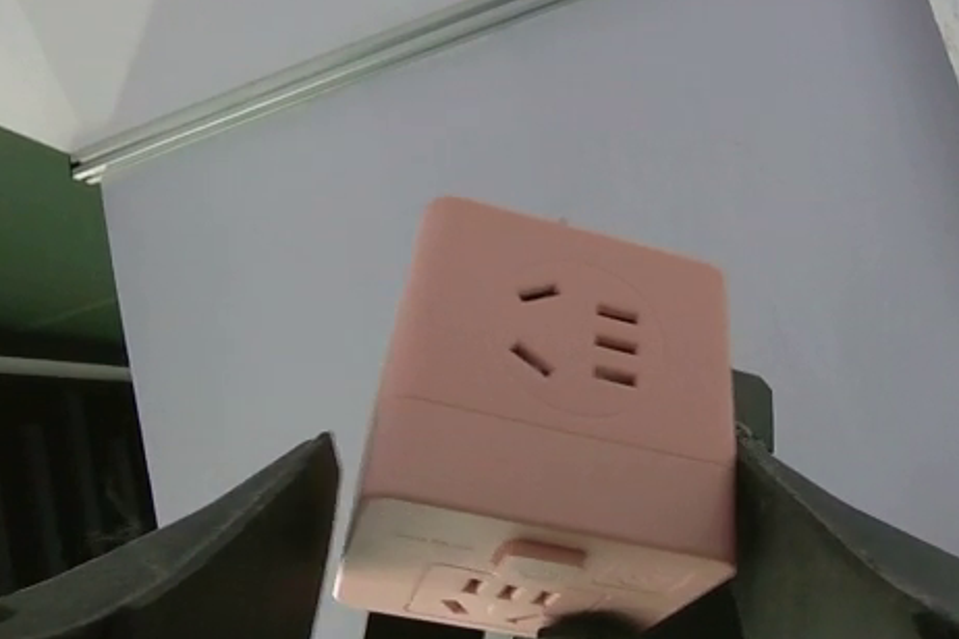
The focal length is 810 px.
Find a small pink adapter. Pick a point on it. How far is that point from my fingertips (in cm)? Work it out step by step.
Where the fingertips would meet: pixel (529, 444), depth ≈ 14.9 cm
Small pink adapter: pixel (546, 476), depth ≈ 12.2 cm
Ahead = object depth − fingertip depth = 12.2 − 14.9 = -2.7 cm
Right of the fingertips ≈ 0.3 cm
Down from the fingertips ≈ 0.1 cm
Total distance = √(ahead² + right² + down²) = √((-2.7)² + 0.3² + 0.1²) = 2.7 cm
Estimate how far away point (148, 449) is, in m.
0.947
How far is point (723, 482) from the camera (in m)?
0.130
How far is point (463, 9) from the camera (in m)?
0.864
